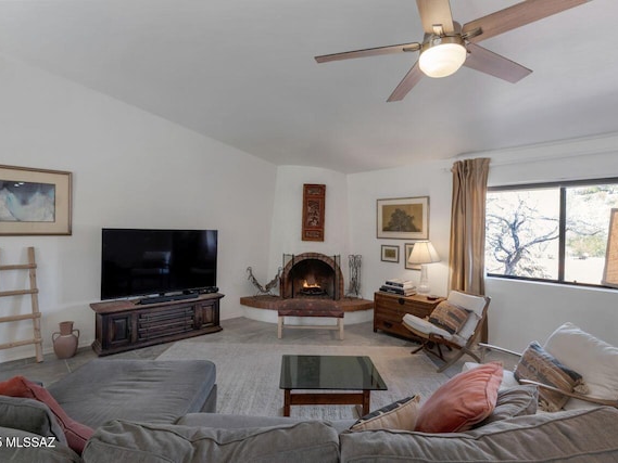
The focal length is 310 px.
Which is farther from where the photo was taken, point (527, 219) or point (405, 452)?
point (527, 219)

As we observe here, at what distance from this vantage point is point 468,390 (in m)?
1.20

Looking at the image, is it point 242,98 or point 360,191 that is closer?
point 242,98

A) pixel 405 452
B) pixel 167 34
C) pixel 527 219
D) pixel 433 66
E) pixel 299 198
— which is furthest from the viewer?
pixel 299 198

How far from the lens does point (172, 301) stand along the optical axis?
4.00 metres

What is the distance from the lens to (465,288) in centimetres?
398

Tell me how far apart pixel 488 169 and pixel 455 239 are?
3.12 feet

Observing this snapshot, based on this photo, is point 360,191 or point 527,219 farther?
point 360,191

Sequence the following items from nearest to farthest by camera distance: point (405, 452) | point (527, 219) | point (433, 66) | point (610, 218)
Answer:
1. point (405, 452)
2. point (610, 218)
3. point (433, 66)
4. point (527, 219)

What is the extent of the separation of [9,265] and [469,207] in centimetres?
531

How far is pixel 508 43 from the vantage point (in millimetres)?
2163

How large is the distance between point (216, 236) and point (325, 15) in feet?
10.5

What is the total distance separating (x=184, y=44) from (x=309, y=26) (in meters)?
1.12

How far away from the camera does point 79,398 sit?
5.77ft

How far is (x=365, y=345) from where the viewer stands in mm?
3987

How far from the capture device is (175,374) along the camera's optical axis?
2.04 metres

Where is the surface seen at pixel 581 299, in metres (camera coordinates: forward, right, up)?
(3.29, 2.87, -0.72)

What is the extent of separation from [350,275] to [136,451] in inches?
192

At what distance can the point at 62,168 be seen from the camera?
3616 mm

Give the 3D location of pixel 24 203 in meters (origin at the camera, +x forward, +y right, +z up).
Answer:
(3.42, -3.10, 0.31)

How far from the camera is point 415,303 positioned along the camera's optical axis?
404 centimetres

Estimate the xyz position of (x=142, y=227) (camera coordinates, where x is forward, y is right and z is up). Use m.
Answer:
(4.16, -2.20, 0.06)

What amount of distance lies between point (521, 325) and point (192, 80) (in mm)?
4575
